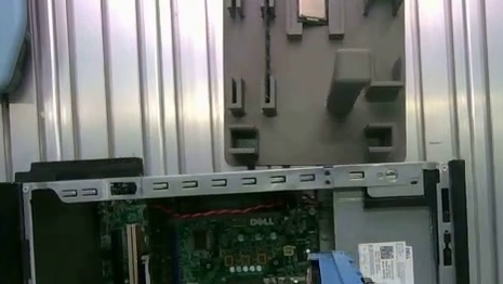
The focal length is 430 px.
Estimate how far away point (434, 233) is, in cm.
33.9
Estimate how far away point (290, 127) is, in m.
0.491
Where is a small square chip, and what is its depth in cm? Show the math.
Location: (313, 8)
Opposite edges: (299, 6), (326, 6)
Size in the image = 326 - 299 = 27 px
Real size: about 3.1 cm
Depth = focal length * real size / size in the image = 430 * 3.1 / 27 = 49.4 cm
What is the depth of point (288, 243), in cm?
47.9
